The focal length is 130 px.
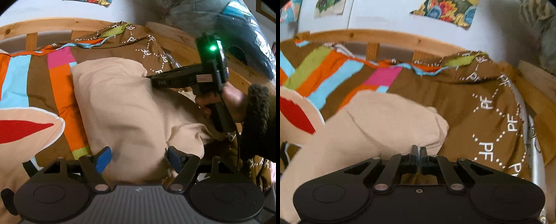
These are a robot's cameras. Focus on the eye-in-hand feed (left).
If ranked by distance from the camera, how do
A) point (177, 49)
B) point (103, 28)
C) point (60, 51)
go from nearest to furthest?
point (60, 51) < point (103, 28) < point (177, 49)

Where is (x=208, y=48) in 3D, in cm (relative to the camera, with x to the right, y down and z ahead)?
(9.5, -9.8, 13.9)

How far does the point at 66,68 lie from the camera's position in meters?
0.295

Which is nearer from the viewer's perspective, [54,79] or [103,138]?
[103,138]

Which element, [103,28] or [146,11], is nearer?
[103,28]

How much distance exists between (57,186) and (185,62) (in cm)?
56.3

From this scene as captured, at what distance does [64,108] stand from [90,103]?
0.365 feet

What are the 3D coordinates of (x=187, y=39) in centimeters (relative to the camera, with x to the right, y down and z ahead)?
(21.4, -35.4, 46.2)

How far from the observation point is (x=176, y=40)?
1.624 ft

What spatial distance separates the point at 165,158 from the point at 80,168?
0.091 metres

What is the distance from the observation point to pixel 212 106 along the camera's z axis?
198mm

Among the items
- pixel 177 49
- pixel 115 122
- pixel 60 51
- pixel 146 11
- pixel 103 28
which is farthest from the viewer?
pixel 146 11

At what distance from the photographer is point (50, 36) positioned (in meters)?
0.317

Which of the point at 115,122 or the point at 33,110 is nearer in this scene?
the point at 115,122

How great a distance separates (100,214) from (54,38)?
0.550m

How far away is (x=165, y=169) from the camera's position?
134mm

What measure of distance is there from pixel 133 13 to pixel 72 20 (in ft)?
1.190

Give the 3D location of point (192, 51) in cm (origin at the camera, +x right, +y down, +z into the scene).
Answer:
(21.8, -28.0, 44.1)

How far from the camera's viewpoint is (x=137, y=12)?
52.8 cm

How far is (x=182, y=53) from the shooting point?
477 mm

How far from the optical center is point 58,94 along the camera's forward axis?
0.809 ft

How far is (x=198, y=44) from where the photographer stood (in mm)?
147

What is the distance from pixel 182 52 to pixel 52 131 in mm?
539
